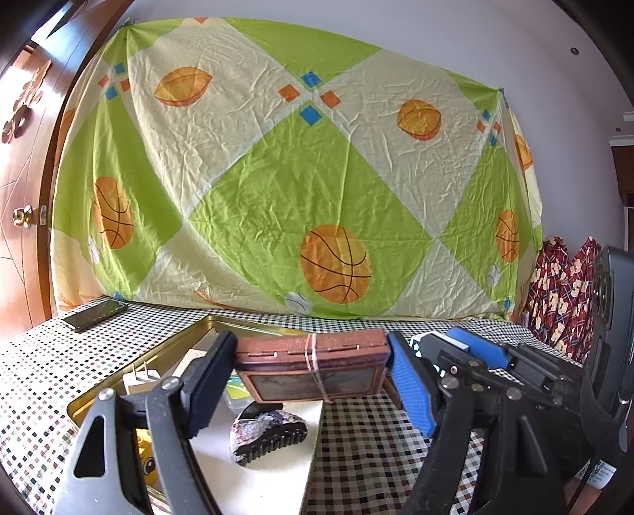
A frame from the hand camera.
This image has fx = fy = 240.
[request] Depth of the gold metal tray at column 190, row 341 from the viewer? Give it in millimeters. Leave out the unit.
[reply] 306
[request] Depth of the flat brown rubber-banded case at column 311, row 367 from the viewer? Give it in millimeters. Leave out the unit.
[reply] 101
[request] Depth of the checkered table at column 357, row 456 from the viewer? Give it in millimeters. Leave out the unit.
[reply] 174
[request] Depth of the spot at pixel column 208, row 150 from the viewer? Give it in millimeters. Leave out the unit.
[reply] 408
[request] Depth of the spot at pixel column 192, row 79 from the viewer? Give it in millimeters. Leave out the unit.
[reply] 367
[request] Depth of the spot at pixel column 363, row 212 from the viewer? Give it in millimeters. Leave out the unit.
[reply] 478
